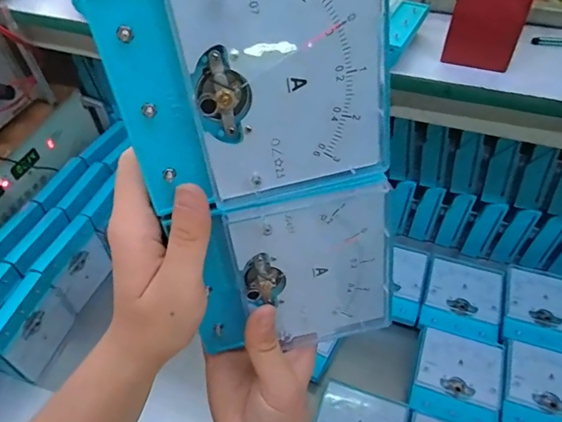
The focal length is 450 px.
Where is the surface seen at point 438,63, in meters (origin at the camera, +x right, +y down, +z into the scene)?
(0.163, -0.152, 0.481)

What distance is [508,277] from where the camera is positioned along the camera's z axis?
61.5 cm

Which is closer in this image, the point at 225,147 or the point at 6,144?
the point at 225,147

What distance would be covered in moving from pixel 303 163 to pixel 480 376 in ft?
1.480

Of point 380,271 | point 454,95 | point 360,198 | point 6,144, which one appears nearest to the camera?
point 360,198

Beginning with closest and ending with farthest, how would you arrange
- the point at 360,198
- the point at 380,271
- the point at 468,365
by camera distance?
the point at 360,198
the point at 380,271
the point at 468,365

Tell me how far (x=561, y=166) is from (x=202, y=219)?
1.690 feet

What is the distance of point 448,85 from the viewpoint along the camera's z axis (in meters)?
0.458

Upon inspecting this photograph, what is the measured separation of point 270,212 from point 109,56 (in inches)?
3.71

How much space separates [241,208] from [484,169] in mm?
480

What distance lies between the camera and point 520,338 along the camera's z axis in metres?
0.565

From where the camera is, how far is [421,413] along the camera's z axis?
1.655ft

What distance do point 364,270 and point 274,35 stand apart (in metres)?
0.130

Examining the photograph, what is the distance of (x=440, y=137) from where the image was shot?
583 millimetres

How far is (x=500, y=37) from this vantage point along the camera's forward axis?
1.465 feet

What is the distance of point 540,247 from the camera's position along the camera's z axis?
64.6 cm

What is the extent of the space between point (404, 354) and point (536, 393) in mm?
163

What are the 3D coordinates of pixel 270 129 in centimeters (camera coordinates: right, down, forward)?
(-0.5, -3.5, 20.0)

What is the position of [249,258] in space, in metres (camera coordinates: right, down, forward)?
(-0.016, 0.024, 0.230)

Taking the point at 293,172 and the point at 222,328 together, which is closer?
the point at 293,172

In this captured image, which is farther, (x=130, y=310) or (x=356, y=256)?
(x=356, y=256)

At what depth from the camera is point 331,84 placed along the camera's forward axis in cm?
19.6

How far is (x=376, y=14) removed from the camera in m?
0.185
